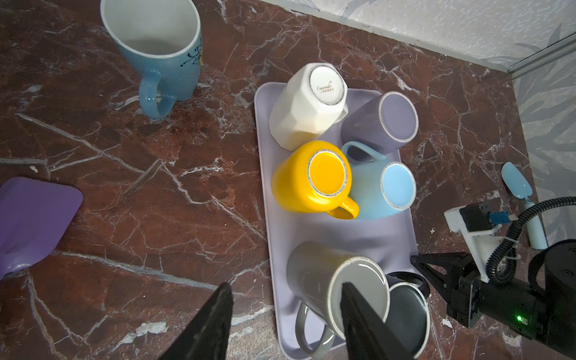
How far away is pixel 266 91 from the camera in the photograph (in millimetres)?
331

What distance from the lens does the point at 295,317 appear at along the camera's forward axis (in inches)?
11.49

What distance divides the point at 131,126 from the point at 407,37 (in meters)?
0.607

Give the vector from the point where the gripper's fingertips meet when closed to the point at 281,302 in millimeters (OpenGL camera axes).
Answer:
(-7, -114, -195)

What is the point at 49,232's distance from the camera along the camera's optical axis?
0.700 ft

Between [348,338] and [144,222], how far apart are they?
0.264m

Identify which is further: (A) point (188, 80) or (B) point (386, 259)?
(B) point (386, 259)

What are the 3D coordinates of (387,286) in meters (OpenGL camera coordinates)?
(0.116, -0.116, -0.233)

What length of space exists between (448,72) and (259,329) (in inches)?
25.73

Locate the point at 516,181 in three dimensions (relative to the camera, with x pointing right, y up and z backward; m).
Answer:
(0.568, -0.004, -0.498)

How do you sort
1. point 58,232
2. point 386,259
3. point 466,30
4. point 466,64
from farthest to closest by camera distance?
1. point 466,64
2. point 466,30
3. point 386,259
4. point 58,232

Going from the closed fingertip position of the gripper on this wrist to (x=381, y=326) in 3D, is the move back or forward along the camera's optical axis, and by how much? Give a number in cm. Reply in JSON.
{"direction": "back", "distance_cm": 2.7}

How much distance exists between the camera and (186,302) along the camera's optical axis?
25.3 cm

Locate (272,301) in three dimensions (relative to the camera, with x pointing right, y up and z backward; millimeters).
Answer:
(-21, -161, -286)

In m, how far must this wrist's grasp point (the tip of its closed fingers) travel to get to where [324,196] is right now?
0.146

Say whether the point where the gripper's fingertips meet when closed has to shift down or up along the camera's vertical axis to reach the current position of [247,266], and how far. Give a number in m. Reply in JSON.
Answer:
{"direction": "down", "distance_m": 0.063}

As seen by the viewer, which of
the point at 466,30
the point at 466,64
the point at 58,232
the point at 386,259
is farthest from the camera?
the point at 466,64

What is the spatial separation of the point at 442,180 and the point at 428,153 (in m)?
0.063

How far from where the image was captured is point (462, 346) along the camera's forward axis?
1.247 feet

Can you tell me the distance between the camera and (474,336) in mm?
394

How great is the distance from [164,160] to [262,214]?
0.149 m

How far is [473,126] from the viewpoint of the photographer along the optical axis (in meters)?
0.496

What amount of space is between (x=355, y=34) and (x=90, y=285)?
56.7cm

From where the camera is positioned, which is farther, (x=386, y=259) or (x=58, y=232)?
(x=386, y=259)

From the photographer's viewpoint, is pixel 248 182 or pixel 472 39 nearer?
pixel 248 182

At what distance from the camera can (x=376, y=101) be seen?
29.5 centimetres

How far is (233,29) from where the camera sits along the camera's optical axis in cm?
33.1
